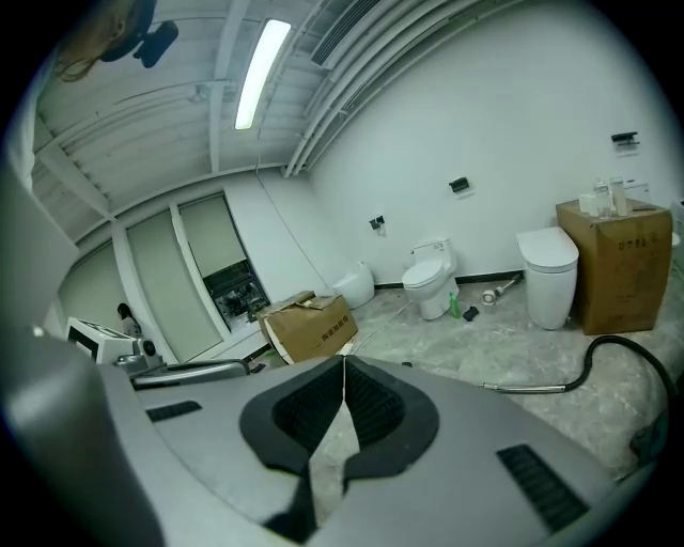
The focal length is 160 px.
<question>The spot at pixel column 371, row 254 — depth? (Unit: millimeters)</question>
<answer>That's 2631 millimeters.</answer>
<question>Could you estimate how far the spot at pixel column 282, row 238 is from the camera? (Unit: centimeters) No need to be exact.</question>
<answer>About 258 centimeters from the camera.</answer>
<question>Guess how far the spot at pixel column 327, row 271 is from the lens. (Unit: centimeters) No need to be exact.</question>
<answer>About 296 centimeters.</answer>
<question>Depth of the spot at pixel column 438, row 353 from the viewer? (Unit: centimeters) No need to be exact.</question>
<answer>It's roughly 101 centimeters from the lens.</answer>
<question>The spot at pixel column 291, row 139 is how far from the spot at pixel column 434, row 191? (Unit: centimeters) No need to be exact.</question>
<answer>Close to 241 centimeters.</answer>
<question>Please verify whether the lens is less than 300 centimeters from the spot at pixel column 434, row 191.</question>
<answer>yep</answer>
